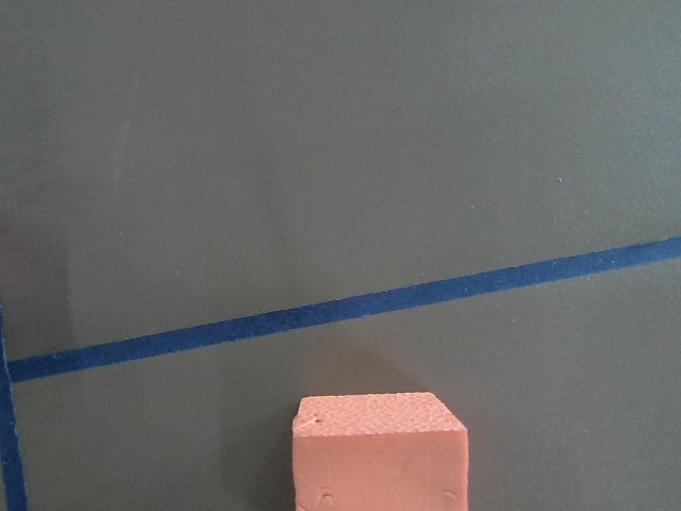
[INFO] depth reading for point (615, 46) (m): 0.236
[INFO] point (316, 172) observed depth (m): 0.229
[INFO] viewer distance to point (437, 223) (m): 0.229
[INFO] measured depth of point (572, 445) (m): 0.223
[INFO] Distance (point (316, 172), point (572, 445)) (m): 0.170
[INFO] line length point (341, 82) to point (437, 223) (m): 0.080
